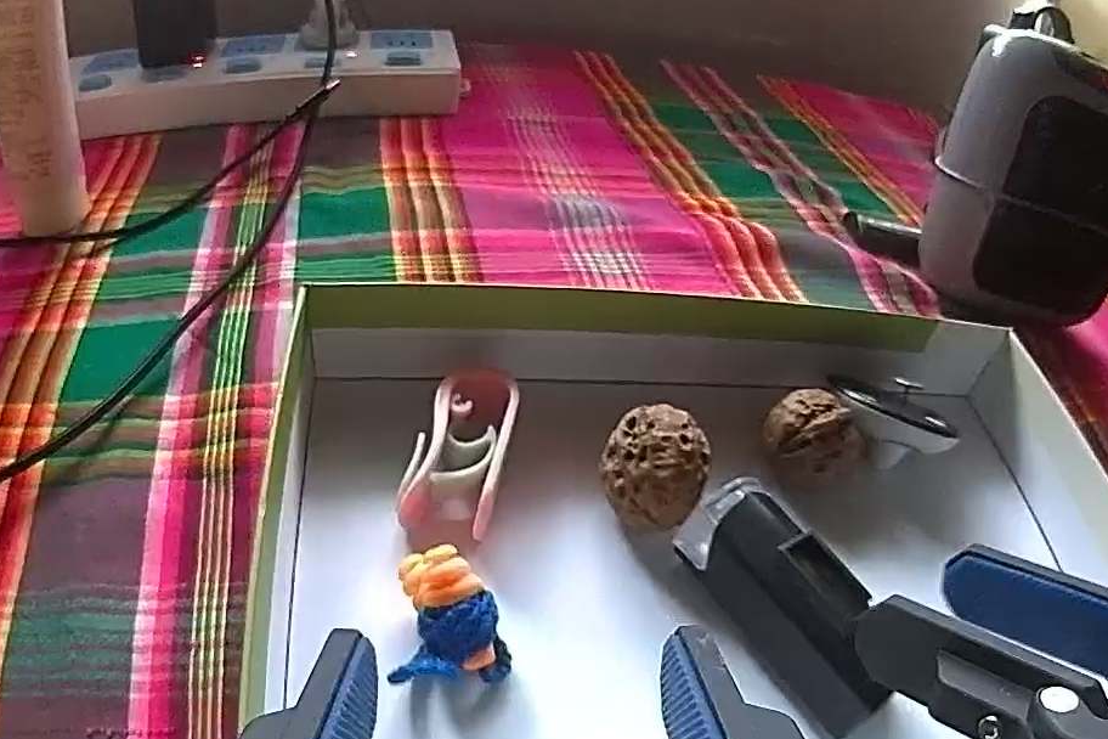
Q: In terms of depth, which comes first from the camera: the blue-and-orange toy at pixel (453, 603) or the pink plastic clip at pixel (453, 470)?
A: blue-and-orange toy
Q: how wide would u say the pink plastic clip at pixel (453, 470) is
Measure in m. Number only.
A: 0.022
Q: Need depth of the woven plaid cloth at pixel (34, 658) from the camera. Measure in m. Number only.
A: 0.149
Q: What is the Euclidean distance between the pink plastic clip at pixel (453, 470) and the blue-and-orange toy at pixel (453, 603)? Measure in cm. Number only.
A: 4.4
